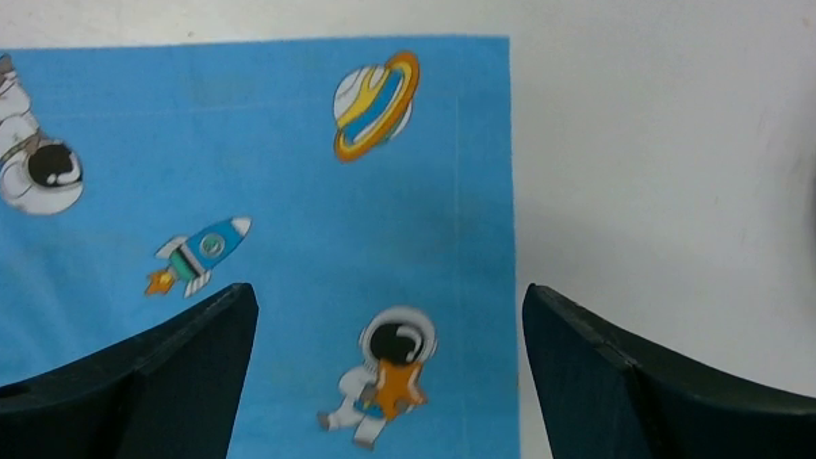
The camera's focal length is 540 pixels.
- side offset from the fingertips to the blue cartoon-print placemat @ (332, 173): left 1.1 inches
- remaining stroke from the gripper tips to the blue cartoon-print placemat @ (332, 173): 4.1 inches
